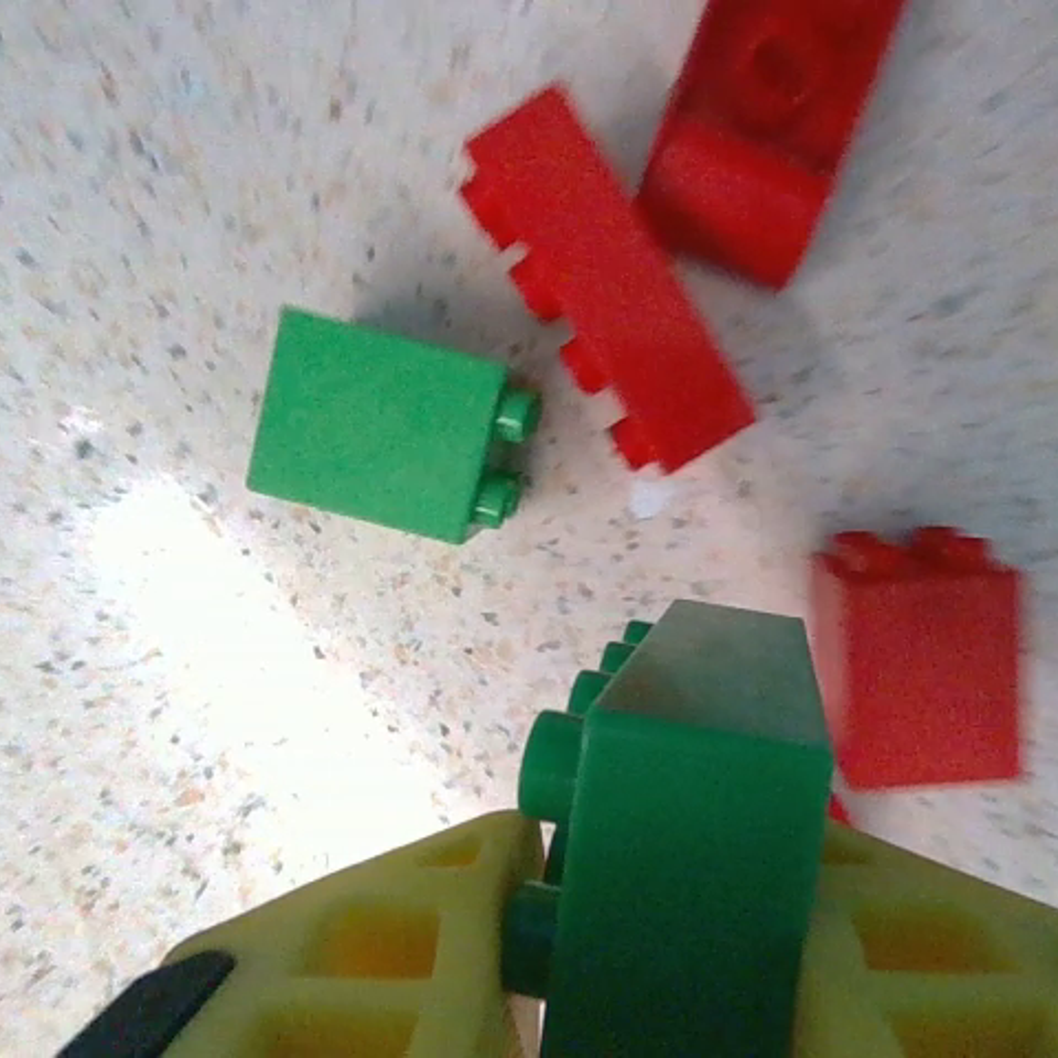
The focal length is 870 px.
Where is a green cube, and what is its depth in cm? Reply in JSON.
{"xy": [378, 426], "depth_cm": 14.4}
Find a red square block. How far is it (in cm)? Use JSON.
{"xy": [922, 653], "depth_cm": 14.9}
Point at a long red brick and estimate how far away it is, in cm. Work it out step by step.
Position in the image: (605, 309)
Edges: (499, 121), (700, 453)
Size in pixels = √((700 − 499)² + (453 − 121)²) = 388 px
Real size ≈ 6.3 cm
Depth = focal length × real size ÷ size in pixels = 870 × 6.3 ÷ 388 = 14.1 cm
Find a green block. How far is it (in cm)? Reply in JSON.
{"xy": [695, 838], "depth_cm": 6.6}
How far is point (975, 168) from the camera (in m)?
0.167
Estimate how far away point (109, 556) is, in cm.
18.0
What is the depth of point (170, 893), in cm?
19.1
